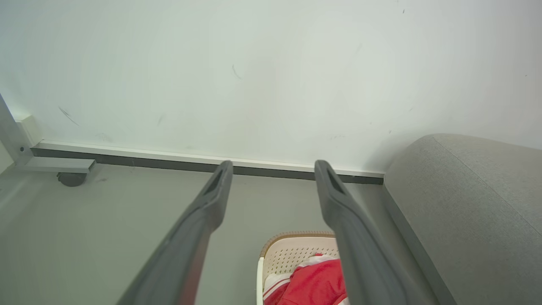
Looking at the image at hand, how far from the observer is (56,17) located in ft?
1.452

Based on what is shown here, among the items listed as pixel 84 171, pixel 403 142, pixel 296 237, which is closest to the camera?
pixel 296 237

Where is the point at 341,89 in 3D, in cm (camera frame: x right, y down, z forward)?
(21.6, -21.7, 62.2)

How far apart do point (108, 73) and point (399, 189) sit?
911 mm

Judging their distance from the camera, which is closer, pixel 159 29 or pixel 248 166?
pixel 159 29

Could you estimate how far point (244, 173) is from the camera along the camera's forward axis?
0.779 m

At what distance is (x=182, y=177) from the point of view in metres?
0.715

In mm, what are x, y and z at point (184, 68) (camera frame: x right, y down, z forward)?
(-229, -245, 544)

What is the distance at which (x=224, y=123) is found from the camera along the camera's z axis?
650mm

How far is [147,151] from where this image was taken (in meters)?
0.675

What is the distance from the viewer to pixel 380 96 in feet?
2.126

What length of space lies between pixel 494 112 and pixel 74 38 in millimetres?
1344

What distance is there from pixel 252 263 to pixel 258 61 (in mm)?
539

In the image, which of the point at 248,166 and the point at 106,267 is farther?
the point at 248,166

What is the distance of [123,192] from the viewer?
2.048ft

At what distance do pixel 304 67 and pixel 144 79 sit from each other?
1.441 ft

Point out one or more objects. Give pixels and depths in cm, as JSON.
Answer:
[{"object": "basket", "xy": [288, 254], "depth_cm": 48.6}]

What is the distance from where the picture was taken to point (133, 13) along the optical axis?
0.459 m
